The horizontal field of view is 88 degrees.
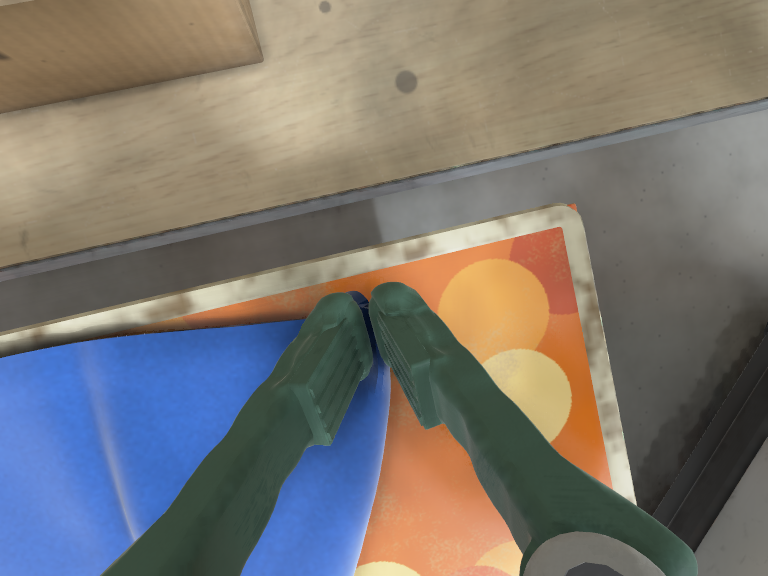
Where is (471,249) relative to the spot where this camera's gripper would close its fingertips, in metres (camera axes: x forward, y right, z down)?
(0.036, 0.042, -0.028)

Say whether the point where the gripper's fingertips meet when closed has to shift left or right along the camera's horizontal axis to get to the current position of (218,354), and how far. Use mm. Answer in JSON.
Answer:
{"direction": "left", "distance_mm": 62}

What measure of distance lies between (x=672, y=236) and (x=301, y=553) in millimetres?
413

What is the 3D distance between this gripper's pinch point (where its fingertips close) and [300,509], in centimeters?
7.4

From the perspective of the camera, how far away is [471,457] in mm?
84

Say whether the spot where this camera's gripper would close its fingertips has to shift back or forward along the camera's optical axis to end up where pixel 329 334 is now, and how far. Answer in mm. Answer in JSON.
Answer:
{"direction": "back", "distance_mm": 21}

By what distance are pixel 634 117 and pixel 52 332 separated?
34.5cm

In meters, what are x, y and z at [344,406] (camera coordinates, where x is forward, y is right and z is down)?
(0.113, -0.011, 0.034)

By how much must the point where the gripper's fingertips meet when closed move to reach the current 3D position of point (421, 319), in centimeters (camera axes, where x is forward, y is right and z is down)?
(-2.3, 1.5, -0.3)

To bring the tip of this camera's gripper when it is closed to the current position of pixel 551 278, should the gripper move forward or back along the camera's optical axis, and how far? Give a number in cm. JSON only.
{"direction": "forward", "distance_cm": 4.0}

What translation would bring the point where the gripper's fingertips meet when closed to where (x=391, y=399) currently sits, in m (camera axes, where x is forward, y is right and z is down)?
(0.037, 0.007, 0.036)

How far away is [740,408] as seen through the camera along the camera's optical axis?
343 millimetres

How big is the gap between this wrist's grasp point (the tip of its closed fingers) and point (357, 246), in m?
0.228

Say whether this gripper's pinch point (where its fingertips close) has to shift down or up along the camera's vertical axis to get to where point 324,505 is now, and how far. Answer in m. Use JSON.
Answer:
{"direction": "down", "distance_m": 0.066}

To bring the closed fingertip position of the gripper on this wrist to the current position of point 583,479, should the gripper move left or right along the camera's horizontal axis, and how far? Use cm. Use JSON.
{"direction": "right", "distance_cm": 3.5}

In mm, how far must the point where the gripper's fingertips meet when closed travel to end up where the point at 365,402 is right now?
28

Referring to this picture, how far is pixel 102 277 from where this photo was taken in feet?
1.114

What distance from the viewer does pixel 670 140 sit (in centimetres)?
37.6

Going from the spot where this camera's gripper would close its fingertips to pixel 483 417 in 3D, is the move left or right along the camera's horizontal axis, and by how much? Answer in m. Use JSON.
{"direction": "right", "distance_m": 0.023}

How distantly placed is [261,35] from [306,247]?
161mm
